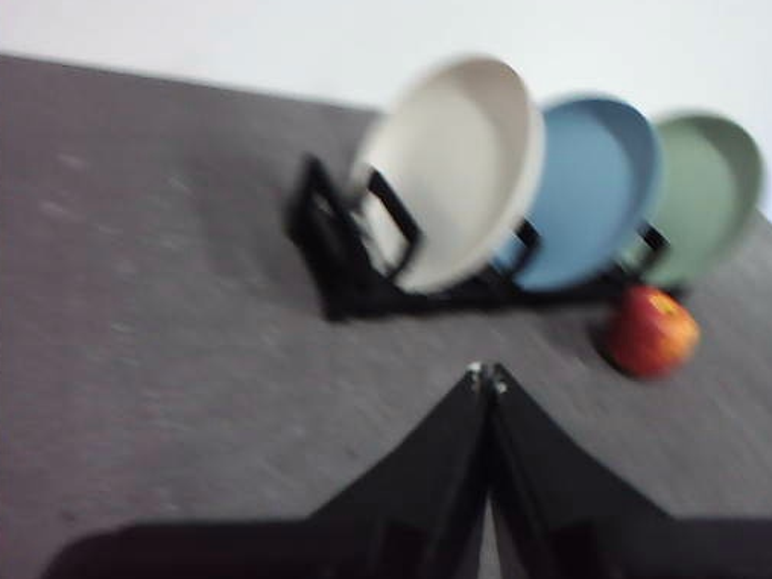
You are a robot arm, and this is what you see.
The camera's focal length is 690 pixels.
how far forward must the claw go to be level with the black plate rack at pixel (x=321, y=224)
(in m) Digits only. 0.411
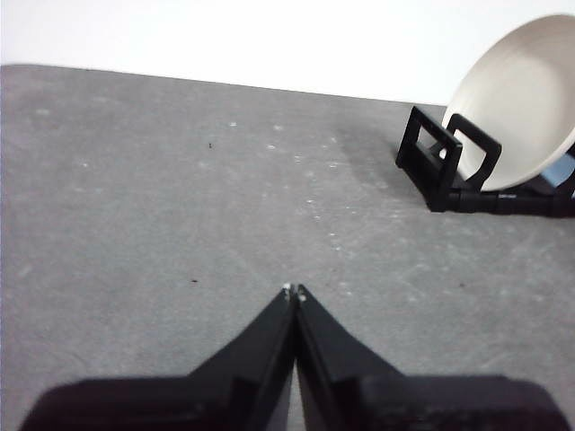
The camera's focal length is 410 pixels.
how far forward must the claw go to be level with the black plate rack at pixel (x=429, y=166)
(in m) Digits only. 0.348
